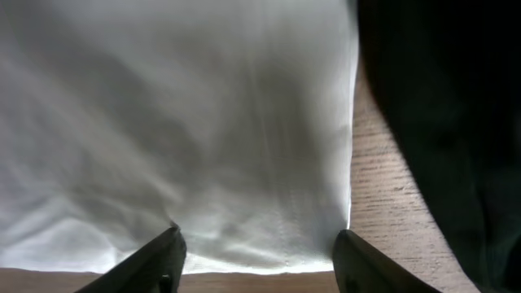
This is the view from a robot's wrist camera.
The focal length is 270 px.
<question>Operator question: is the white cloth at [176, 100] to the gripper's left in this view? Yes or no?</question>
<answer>yes</answer>
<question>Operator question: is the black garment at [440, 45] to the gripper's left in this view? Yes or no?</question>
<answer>no</answer>
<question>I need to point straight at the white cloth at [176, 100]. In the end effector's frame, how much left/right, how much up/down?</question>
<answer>left by 2.4 cm / up by 5.1 cm</answer>
